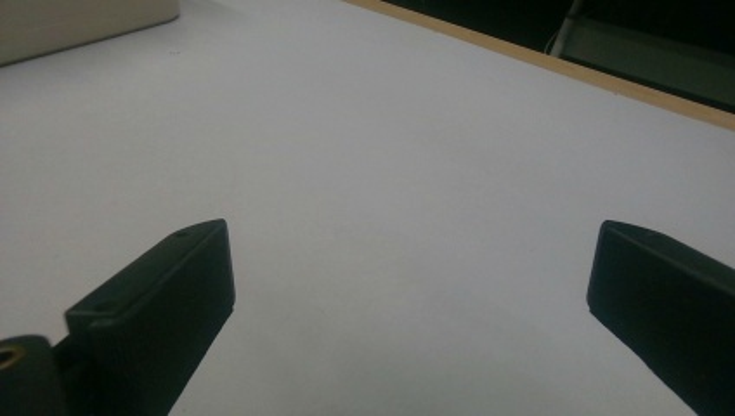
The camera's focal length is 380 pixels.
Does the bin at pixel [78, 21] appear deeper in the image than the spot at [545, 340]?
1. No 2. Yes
2.
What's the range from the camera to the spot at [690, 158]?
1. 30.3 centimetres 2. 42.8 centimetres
1.
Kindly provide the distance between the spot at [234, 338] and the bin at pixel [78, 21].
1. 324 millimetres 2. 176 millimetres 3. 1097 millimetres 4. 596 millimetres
1.
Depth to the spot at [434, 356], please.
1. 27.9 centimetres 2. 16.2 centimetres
2.
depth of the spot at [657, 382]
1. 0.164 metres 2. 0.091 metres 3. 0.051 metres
1.
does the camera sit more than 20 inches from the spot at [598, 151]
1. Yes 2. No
2.
